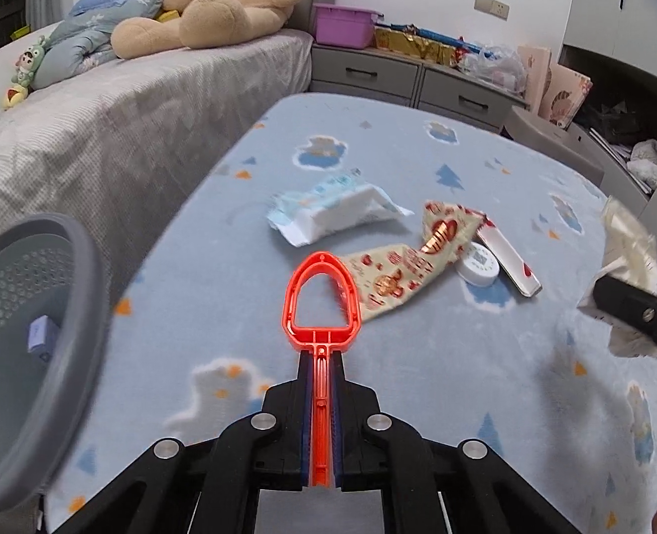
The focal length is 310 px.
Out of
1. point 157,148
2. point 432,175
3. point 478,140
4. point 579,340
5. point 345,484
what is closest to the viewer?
point 345,484

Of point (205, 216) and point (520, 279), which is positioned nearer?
point (520, 279)

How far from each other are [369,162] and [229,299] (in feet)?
0.729

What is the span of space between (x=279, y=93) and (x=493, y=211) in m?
0.896

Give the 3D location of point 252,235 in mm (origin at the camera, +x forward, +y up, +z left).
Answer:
(229, 24, 58)

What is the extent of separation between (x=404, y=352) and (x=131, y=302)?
182 millimetres

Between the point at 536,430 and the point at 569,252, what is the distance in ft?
0.757

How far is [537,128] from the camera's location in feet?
1.906

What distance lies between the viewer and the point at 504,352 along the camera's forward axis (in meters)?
0.181

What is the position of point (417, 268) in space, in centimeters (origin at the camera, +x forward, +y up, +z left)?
(19.0, -0.1, -5.7)

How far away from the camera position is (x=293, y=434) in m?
0.073

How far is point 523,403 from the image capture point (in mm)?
155

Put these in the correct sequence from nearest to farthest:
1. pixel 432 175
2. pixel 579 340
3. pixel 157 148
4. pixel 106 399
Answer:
pixel 106 399 < pixel 579 340 < pixel 432 175 < pixel 157 148

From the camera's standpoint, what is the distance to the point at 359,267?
0.203 m

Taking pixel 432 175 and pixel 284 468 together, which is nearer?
pixel 284 468

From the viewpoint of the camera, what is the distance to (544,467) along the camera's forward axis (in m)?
0.125

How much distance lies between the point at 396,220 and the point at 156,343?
0.209m

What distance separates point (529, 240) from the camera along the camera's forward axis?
27.2cm

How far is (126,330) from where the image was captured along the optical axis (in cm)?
16.2

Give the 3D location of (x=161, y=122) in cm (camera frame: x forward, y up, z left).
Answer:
(49.8, 29.5, 32.8)

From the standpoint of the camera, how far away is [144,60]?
608 millimetres

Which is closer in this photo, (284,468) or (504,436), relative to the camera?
(284,468)

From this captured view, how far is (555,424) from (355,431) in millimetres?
173
